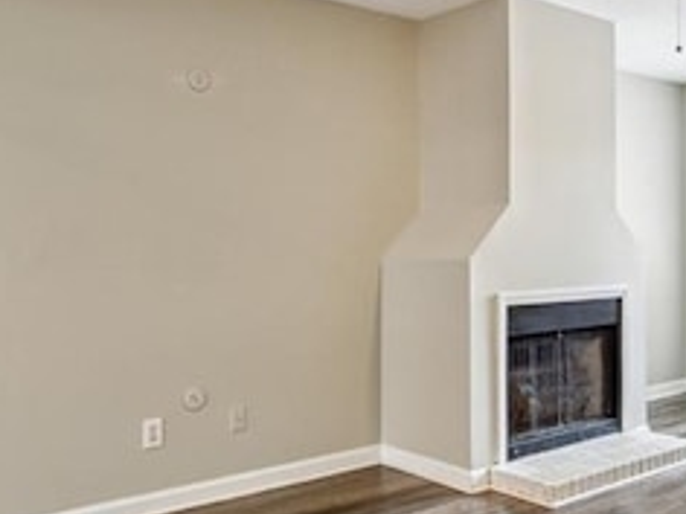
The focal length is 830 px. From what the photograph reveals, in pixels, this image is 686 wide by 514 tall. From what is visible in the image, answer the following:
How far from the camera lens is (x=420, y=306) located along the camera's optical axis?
14.6ft

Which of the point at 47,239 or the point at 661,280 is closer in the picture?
the point at 47,239

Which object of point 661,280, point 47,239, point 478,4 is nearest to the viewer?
point 47,239

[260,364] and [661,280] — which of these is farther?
[661,280]

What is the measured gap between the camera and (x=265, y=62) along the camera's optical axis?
4.29m

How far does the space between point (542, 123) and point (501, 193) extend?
48 centimetres

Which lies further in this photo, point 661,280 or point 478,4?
point 661,280

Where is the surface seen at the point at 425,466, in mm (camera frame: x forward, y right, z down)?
(4429, 471, 1107)

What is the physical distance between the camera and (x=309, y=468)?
175 inches

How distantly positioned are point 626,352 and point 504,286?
3.54ft

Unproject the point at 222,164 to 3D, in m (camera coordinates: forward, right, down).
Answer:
(4.16, -0.56, -0.47)

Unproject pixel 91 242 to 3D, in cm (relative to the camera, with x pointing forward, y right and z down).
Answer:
(380, -107, -7)

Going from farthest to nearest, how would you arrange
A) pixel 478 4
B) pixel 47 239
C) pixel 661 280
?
pixel 661 280, pixel 478 4, pixel 47 239

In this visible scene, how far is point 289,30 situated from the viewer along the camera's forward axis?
14.3 ft

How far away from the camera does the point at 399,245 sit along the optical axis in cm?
471

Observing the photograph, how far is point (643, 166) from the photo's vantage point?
614 centimetres

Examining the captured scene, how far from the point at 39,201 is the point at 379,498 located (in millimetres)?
2064

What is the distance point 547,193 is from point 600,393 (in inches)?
50.2

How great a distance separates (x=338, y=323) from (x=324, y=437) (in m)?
0.61

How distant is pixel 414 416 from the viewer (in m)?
4.52

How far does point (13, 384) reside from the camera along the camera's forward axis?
143 inches

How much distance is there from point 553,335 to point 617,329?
1.68ft

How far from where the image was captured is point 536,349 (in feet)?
14.8
